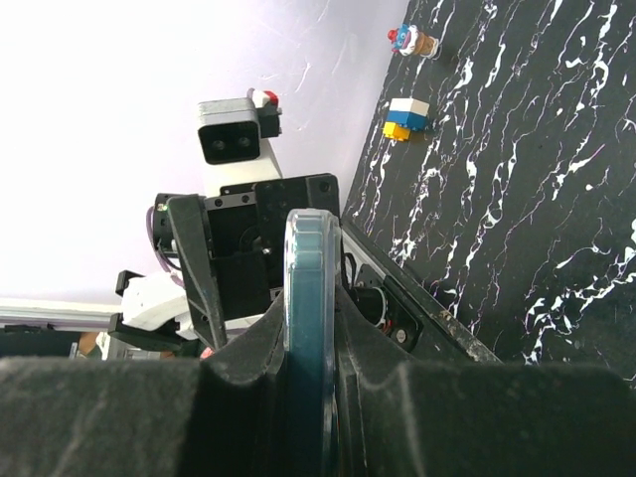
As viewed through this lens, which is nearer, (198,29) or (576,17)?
(576,17)

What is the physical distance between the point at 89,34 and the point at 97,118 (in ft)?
0.43

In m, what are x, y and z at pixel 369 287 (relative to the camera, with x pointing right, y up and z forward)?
(0.082, -0.073, 0.630)

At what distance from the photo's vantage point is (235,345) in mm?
88

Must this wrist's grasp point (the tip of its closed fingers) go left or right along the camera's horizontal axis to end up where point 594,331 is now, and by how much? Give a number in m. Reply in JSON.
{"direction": "right", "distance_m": 0.239}

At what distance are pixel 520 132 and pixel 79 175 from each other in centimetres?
71.2

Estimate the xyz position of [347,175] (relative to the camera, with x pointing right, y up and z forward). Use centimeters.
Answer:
(6.1, 14.3, 83.1)

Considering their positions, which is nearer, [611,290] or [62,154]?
[611,290]

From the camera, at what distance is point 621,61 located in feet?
1.12

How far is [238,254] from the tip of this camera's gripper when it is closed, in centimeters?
15.1

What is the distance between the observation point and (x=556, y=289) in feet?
1.21

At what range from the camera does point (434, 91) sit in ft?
1.93

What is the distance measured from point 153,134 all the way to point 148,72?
4.18 inches

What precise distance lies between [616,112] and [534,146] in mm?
81

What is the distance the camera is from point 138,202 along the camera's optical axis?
0.75m

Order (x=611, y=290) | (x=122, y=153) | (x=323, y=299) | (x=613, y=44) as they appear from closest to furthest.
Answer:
1. (x=323, y=299)
2. (x=611, y=290)
3. (x=613, y=44)
4. (x=122, y=153)

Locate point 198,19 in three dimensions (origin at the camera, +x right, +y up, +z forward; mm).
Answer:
(-205, 380, 657)

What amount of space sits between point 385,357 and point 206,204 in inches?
8.97

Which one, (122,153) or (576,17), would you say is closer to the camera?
(576,17)

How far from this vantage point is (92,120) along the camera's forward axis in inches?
26.46

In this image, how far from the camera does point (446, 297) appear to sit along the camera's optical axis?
0.51 m

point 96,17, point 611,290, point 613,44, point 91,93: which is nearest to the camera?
point 611,290

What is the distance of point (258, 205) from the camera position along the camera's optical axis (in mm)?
285

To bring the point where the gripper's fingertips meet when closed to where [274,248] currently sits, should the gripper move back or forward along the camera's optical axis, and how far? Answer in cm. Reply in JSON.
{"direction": "forward", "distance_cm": 14.5}

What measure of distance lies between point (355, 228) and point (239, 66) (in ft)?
1.21

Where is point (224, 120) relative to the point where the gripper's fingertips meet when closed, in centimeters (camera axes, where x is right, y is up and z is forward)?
(-6.1, 10.0, 10.6)

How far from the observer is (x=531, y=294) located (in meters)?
0.39
